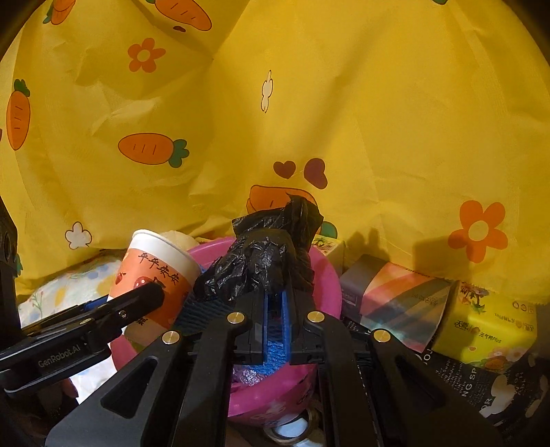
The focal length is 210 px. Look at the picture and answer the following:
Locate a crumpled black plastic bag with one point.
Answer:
[265,254]

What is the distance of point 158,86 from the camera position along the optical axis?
342 millimetres

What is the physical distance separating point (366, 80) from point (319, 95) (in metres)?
0.068

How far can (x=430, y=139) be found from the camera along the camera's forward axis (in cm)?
17.0

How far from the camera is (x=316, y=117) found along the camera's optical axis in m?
0.259

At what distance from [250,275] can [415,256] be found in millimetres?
248

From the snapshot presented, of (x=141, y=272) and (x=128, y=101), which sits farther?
(x=128, y=101)

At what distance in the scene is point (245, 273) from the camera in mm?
109

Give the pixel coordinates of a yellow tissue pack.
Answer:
(488, 327)

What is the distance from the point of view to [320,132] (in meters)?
0.273

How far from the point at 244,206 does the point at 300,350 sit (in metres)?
0.422

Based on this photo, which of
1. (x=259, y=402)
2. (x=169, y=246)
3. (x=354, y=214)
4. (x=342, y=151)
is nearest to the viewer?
(x=259, y=402)

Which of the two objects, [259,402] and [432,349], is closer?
[259,402]

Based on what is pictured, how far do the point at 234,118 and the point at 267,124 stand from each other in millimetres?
115

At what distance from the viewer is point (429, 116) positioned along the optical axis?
157mm

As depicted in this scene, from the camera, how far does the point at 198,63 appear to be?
1.150 feet

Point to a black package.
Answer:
(481, 389)

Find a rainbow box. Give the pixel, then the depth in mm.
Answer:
[395,299], 216 mm

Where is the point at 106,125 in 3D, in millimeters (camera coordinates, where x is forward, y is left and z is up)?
(327, 375, 225)

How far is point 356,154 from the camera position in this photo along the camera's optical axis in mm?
256

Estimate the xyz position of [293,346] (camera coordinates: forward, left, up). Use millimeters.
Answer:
(68, -7, -44)
